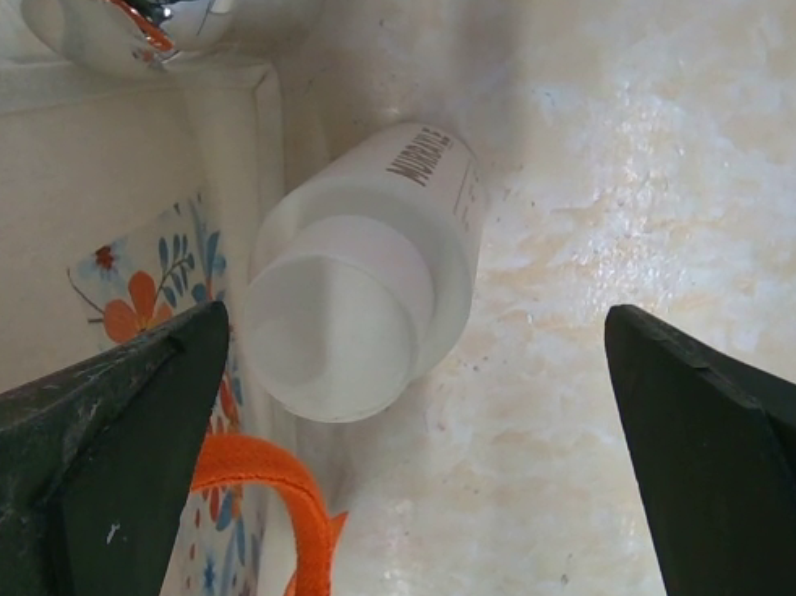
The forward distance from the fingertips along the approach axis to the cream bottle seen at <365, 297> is 0.5 cm.
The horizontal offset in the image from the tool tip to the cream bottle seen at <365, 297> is 1.3 cm left.
